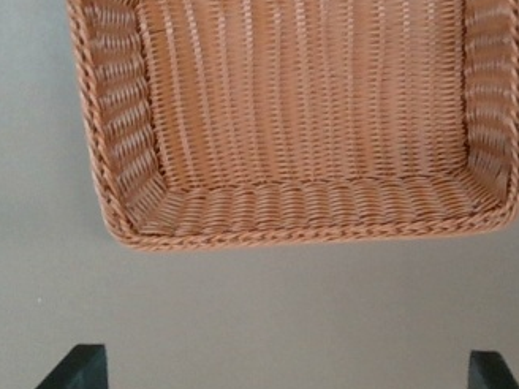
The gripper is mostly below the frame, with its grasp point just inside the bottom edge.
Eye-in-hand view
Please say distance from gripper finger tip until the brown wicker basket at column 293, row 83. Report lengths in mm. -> About 386 millimeters.
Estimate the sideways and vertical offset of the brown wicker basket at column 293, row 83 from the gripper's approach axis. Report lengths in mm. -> Left 20 millimeters, up 90 millimeters.
